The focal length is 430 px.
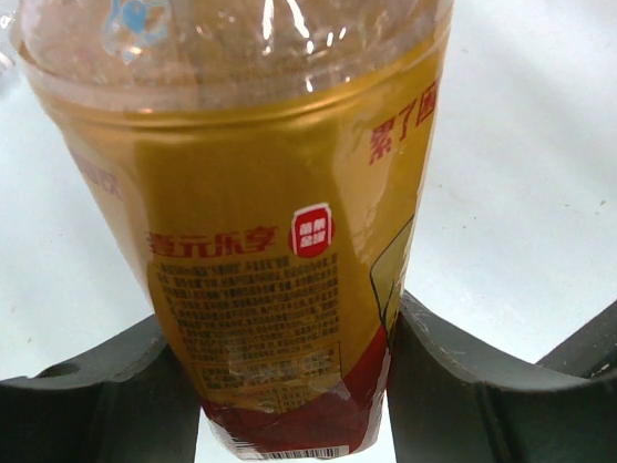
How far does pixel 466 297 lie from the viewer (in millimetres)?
299

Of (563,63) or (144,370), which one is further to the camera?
(563,63)

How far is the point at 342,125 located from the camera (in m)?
0.06

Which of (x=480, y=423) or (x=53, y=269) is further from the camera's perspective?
(x=53, y=269)

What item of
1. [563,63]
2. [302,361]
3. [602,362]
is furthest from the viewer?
[563,63]

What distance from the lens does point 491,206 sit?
1.032 feet

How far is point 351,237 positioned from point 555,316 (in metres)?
0.28

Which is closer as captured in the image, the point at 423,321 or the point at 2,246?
the point at 423,321

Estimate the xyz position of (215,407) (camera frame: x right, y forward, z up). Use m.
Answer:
(-0.022, 0.100, -0.041)

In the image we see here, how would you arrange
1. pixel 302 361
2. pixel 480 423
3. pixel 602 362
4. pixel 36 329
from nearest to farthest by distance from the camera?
pixel 480 423 < pixel 302 361 < pixel 602 362 < pixel 36 329

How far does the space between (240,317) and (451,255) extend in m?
0.26

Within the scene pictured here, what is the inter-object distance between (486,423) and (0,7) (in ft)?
1.61

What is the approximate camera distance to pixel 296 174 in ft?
0.20

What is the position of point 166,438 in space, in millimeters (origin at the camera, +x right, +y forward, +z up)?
(-30, 90, -44)

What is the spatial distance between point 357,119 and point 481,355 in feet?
0.18

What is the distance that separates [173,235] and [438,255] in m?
0.27

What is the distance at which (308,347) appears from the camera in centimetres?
8.8

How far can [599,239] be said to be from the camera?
305 millimetres

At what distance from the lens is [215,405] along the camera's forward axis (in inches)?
3.93

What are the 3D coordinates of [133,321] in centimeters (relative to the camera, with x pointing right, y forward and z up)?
(-12.5, 30.4, -6.4)

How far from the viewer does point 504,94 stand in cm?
33.6

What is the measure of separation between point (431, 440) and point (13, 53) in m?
0.42

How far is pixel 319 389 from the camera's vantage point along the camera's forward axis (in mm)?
101
